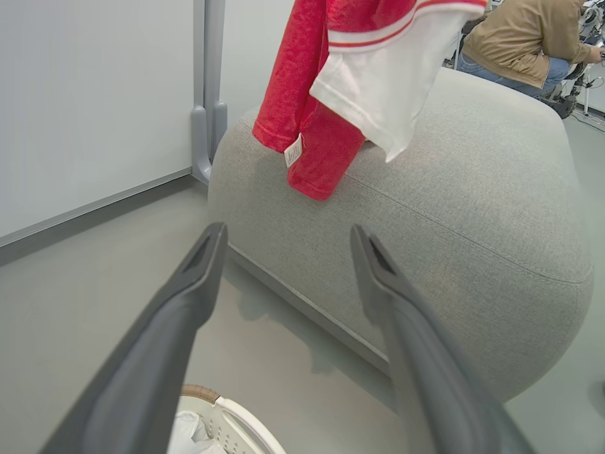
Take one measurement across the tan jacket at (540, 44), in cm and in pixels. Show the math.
Real span ~ 67.4 cm
Edge pixels: (464, 44), (583, 44)
Span in the image = 583 - 464 = 119 px
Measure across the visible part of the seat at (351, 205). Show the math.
Real span ~ 52.0 cm
Edge pixels: (212, 172), (591, 262)
Span in the image = sqrt((591 - 212)**2 + (262 - 172)**2) = 390 px
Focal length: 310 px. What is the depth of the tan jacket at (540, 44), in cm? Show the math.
Depth = focal length * real span / span in the image = 310 * 67.4 / 119 = 175.6 cm
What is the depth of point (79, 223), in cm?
67.9
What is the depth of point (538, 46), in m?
1.813
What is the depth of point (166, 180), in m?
0.756
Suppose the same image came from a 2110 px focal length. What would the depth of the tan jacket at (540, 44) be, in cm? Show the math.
Depth = focal length * real span / span in the image = 2110 * 67.4 / 119 = 1195.1 cm
